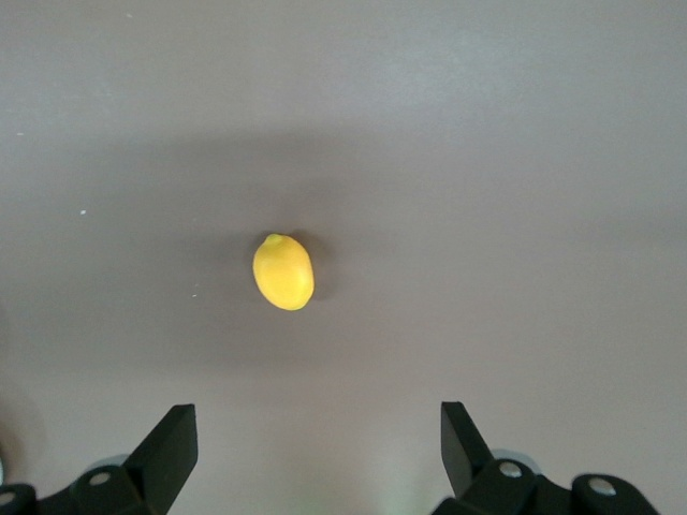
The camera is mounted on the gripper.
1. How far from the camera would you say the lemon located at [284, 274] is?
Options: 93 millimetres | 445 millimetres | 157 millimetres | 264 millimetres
445 millimetres
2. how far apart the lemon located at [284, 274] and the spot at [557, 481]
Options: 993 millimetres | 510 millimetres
510 millimetres
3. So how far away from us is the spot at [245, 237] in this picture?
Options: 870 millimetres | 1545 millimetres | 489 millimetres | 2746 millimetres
489 millimetres
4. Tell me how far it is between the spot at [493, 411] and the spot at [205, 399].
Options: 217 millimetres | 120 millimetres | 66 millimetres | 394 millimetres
394 millimetres
